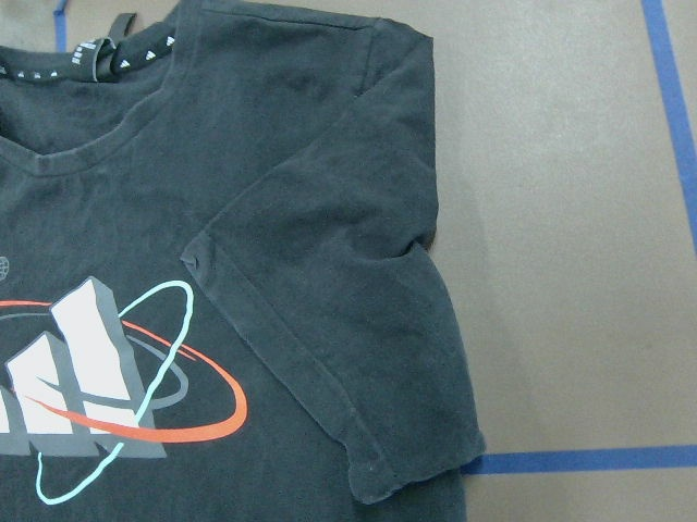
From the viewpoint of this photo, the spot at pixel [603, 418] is 9.7 inches away.
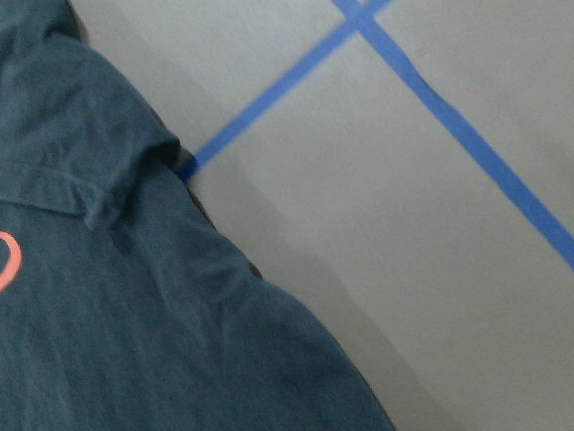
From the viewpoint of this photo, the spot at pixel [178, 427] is 9.9 inches away.
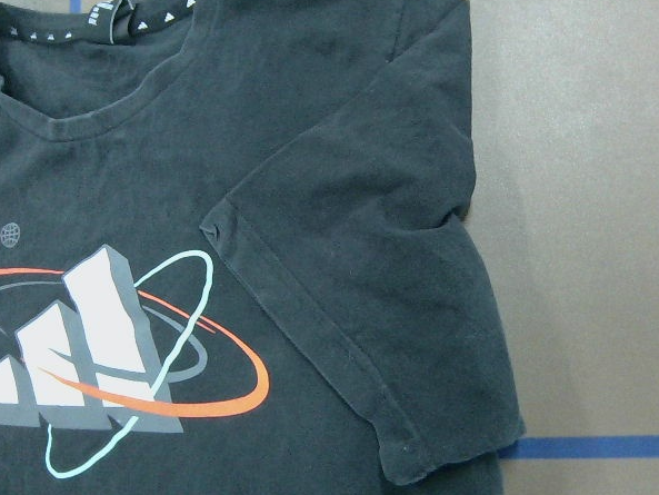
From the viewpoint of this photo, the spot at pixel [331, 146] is 11.5 inches away.
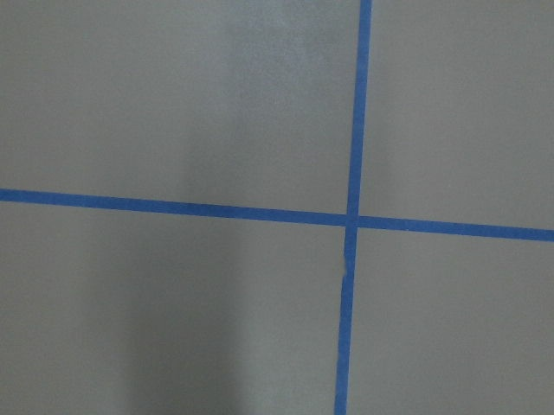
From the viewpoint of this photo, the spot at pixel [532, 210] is 13.3 inches away.
